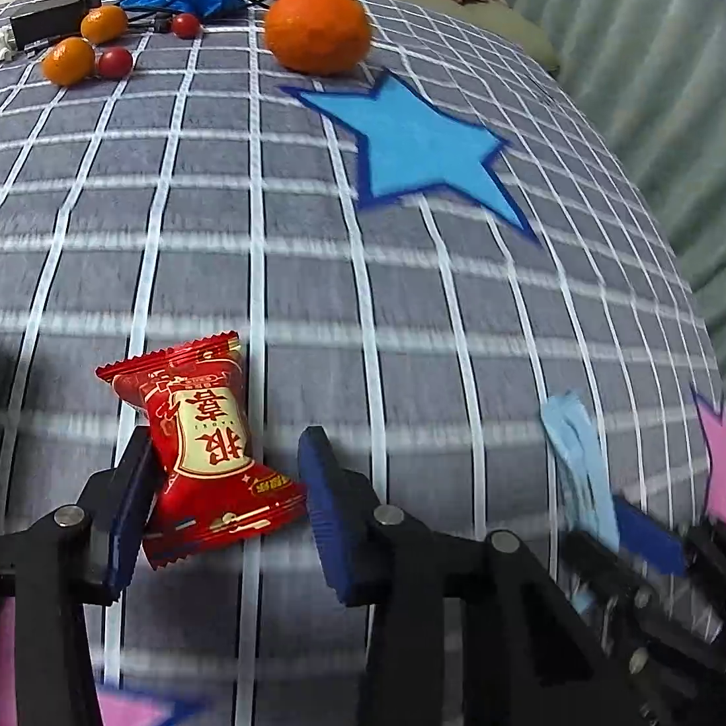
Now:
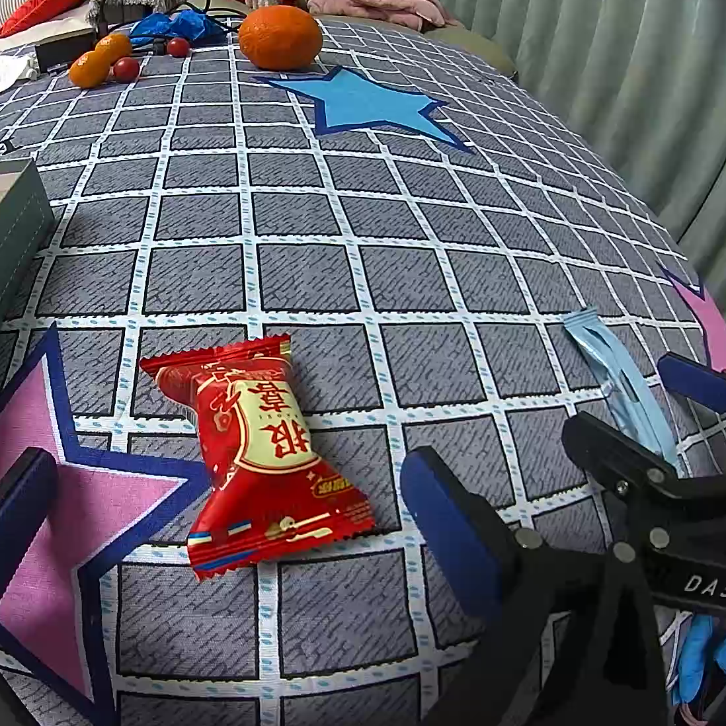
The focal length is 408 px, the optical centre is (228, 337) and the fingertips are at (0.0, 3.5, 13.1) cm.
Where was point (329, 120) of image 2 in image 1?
[376, 179]
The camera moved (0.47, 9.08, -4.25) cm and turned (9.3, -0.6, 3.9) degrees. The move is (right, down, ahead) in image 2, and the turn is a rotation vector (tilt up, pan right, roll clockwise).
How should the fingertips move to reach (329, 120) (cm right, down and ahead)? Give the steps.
Same point in image 1: (376, 179)
Lens distortion: too large to triangulate
Estimated depth ≈ 23.6 cm
Right of the camera ≈ 6.7 cm
Down from the camera ≈ -14.3 cm
Offset = (right, down, depth) − fingertips = (6.7, -14.3, 23.6) − (0.0, 3.5, 13.1) = (6.7, -17.8, 10.5) cm
Would closing now pinch that exact spot? no
